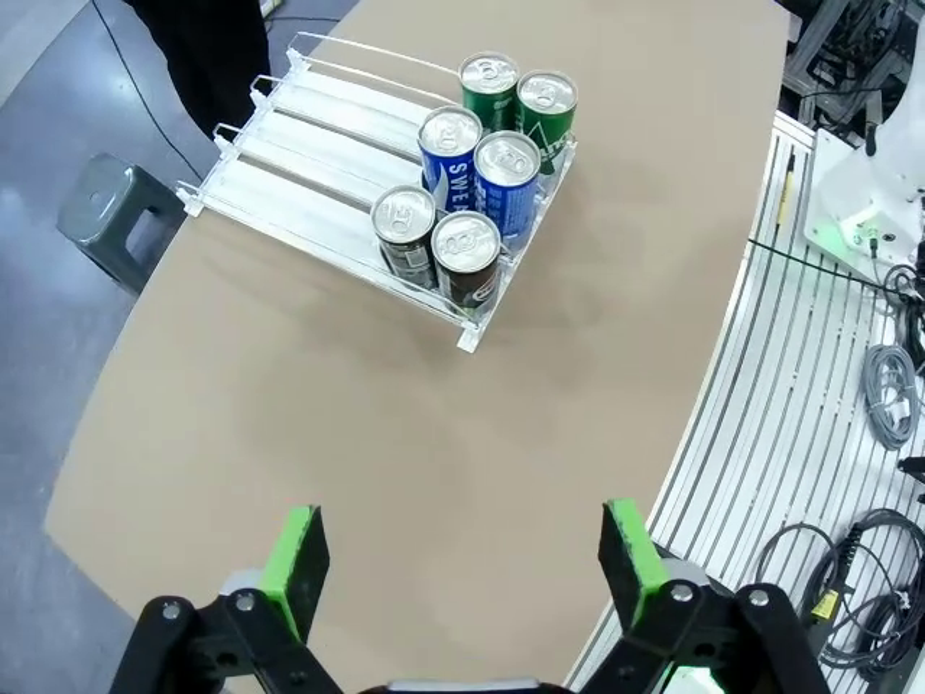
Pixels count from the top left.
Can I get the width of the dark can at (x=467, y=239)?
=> 0.045 meters
